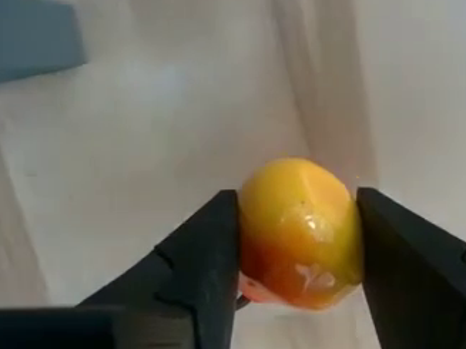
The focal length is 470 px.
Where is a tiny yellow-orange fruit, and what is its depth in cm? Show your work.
Pixel: (301, 234)
Edge pixels: (300, 158), (300, 308)
Size in pixels = 308 - 158 = 150 px
True size ≈ 3.0 cm
Distance from the camera = focal length * true size / size in pixels = 470 * 3.0 / 150 = 9.4 cm
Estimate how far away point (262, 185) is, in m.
0.096
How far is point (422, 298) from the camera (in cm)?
7.1
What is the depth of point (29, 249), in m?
0.133
